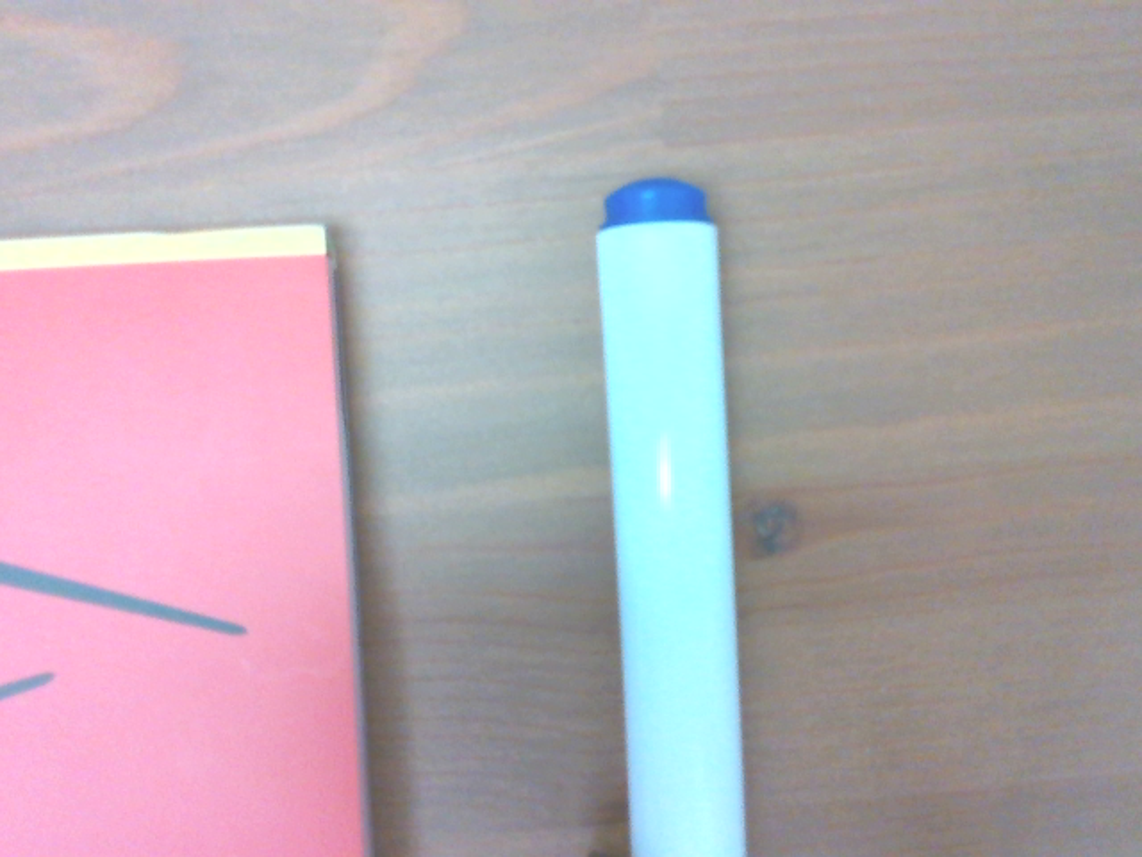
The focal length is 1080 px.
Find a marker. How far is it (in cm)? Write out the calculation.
Pixel: (661, 299)
Edges: (614, 522), (730, 515)
Span in pixels = √((730 − 614)² + (522 − 515)²) = 116 px
True span ≈ 1.4 cm
Distance = focal length × true span ÷ span in pixels = 1080 × 1.4 ÷ 116 = 13.0 cm
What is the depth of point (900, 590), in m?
0.15
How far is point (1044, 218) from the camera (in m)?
0.14
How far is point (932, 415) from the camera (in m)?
0.15
